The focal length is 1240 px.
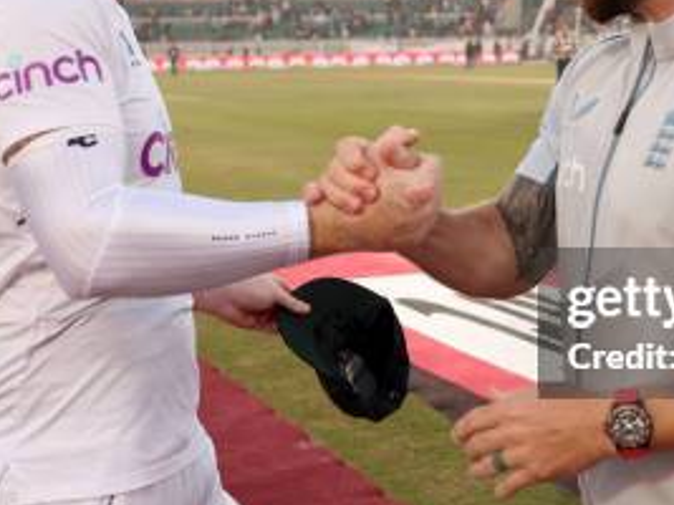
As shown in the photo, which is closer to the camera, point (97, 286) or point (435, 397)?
point (97, 286)

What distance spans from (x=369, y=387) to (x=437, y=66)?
52.7 m

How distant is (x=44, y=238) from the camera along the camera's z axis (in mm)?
2146

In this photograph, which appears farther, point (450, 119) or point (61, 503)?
point (450, 119)

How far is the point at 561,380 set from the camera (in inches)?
102

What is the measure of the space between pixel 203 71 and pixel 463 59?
14.0m

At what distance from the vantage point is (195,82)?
45.7 m

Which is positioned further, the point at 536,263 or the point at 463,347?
the point at 463,347

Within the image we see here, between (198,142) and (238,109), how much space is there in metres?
7.89

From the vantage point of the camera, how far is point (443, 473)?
581cm

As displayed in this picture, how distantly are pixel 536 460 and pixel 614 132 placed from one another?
699mm

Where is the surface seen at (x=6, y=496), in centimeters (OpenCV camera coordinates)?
(-64, 47, 250)

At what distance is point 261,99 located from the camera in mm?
33109

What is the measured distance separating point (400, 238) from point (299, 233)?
0.21 meters

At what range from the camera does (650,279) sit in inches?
90.2

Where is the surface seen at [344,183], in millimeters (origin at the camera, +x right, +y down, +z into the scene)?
(14, -124, 2216)

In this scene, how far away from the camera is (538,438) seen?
2.09 metres

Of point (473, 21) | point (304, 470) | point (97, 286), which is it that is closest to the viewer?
point (97, 286)

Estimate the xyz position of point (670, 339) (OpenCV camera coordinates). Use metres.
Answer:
(0.62, 0.16, 2.30)

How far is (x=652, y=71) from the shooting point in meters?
2.42

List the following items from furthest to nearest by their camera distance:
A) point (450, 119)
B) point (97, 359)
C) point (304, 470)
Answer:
point (450, 119) > point (304, 470) > point (97, 359)

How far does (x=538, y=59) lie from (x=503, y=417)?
199 ft

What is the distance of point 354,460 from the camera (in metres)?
6.05
